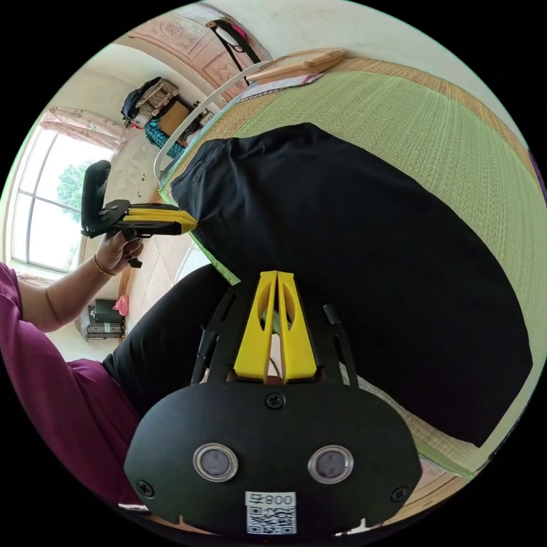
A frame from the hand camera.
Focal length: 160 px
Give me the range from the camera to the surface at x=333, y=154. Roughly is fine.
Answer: 0.22 m
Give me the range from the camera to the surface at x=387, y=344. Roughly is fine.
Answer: 0.16 m
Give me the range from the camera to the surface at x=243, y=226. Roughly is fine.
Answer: 0.26 m
